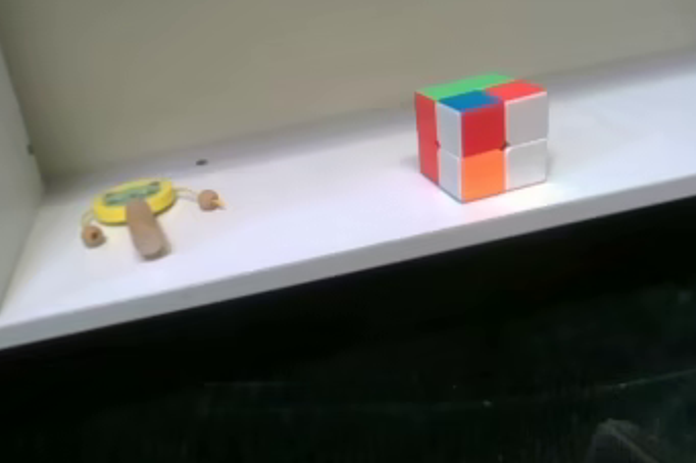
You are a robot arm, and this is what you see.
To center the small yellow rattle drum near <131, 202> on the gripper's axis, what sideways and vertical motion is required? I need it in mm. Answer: The sideways and vertical offset from the gripper's axis to the small yellow rattle drum near <131, 202> is 85 mm left and 105 mm down.
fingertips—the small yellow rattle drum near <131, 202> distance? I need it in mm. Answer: Straight-line range from the fingertips to the small yellow rattle drum near <131, 202>: 311 mm.
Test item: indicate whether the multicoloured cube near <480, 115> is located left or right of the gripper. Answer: The multicoloured cube near <480, 115> lies to the gripper's right.
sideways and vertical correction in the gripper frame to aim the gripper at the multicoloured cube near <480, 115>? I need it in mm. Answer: The sideways and vertical offset from the gripper's axis to the multicoloured cube near <480, 115> is 100 mm right and 35 mm down.
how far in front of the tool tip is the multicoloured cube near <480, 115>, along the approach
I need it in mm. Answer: In the pointing direction, the distance still to close between the jaws and the multicoloured cube near <480, 115> is 241 mm.
